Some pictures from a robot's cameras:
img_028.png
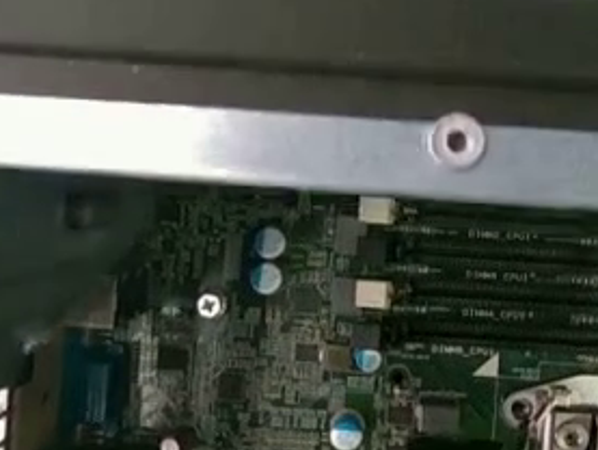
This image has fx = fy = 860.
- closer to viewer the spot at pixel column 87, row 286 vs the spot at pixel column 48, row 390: spot at pixel column 87, row 286
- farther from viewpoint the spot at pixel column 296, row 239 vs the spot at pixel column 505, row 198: spot at pixel column 296, row 239
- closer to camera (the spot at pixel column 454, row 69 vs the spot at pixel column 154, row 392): spot at pixel column 454, row 69
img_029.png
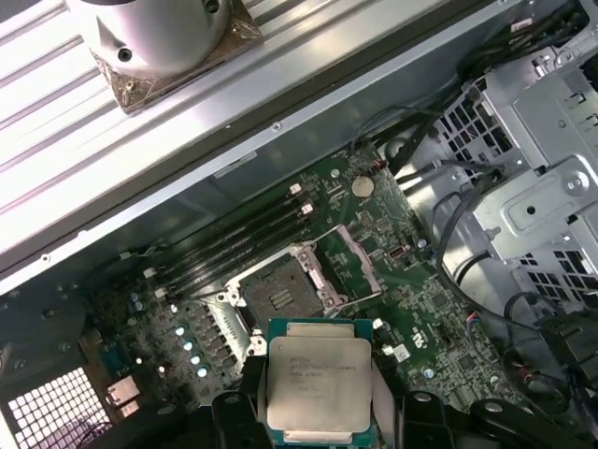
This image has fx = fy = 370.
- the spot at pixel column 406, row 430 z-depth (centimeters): 9.6
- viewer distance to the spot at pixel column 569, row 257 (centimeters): 27.1
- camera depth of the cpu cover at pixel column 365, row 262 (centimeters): 33.3
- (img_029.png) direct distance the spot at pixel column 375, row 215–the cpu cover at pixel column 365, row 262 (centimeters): 4.3
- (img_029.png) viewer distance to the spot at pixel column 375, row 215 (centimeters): 33.8
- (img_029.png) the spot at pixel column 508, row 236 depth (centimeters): 25.3
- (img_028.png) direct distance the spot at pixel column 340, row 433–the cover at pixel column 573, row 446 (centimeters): 5.9
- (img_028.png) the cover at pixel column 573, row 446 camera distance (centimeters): 21.5
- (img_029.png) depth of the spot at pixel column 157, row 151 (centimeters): 37.1
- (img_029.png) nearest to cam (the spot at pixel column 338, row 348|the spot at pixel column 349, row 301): spot at pixel column 338, row 348
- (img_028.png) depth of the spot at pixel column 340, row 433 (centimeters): 21.8
